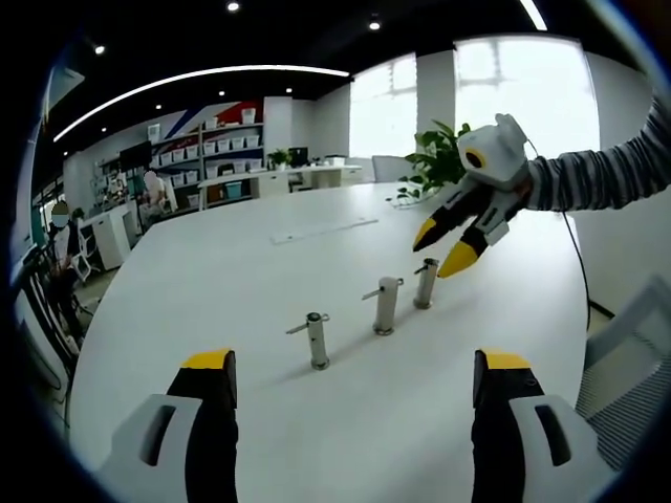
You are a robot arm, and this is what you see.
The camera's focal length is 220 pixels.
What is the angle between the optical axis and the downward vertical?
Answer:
65°
